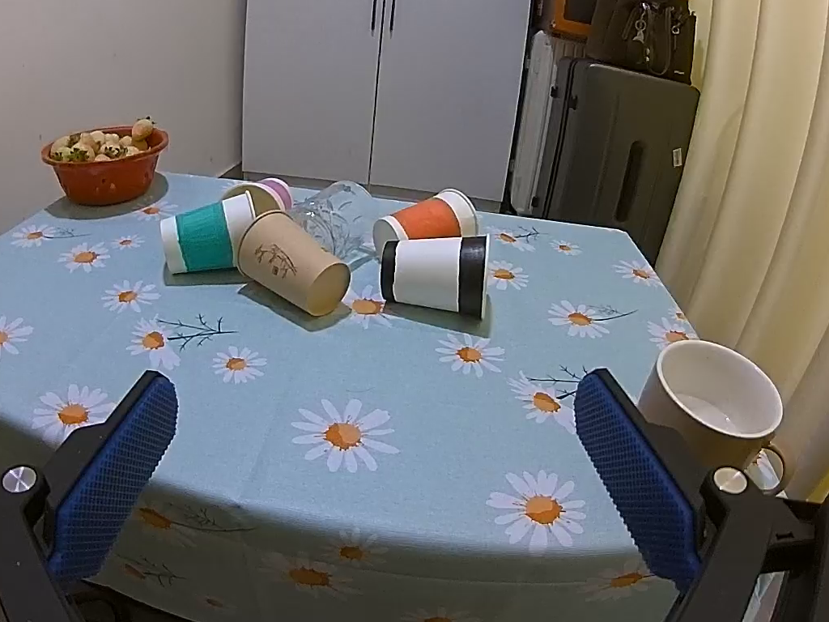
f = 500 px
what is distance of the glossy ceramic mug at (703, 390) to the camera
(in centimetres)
Somewhere near 29.6 centimetres.
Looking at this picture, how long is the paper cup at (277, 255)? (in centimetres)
10.2 centimetres.
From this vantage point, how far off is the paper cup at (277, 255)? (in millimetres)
412 millimetres, roughly.
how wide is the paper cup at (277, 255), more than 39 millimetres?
yes
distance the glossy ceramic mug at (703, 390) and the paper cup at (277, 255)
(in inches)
I'd say 14.1 inches.
